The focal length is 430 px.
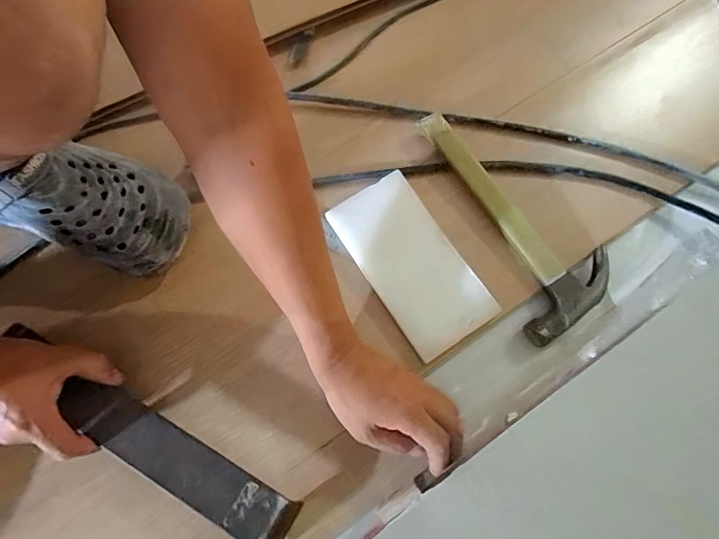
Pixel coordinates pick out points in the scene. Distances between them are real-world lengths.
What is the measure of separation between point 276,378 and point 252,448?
7.3 centimetres

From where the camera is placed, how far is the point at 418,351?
18.17 inches

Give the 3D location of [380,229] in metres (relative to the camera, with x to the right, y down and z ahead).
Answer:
(0.024, -0.046, 0.489)

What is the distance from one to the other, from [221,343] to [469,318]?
0.886 ft

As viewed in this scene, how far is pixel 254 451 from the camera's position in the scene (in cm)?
44.7

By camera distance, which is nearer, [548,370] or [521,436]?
[548,370]

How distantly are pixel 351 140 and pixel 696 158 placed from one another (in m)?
0.416

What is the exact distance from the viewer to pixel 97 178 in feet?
1.491

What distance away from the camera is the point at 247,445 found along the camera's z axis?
0.449m

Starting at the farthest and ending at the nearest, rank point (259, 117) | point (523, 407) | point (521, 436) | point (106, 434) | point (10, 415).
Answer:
point (521, 436)
point (523, 407)
point (106, 434)
point (10, 415)
point (259, 117)

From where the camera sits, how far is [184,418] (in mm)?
445

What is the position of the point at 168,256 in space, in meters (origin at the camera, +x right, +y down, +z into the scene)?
(-0.204, -0.014, 0.456)

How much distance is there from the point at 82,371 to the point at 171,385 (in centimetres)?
8.2

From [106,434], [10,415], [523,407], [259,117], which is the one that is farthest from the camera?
[523,407]

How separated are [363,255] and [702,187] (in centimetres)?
40.4

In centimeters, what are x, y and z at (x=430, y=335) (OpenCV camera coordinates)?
(7.6, 7.1, 46.3)

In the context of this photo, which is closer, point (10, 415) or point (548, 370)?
point (10, 415)

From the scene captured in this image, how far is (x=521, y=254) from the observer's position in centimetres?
48.2

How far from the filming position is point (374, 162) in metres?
0.541

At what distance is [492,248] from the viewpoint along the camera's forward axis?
49.6 cm

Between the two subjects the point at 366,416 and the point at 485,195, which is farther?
the point at 485,195

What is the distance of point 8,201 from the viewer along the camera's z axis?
1.355 feet

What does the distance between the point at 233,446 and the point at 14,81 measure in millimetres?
388
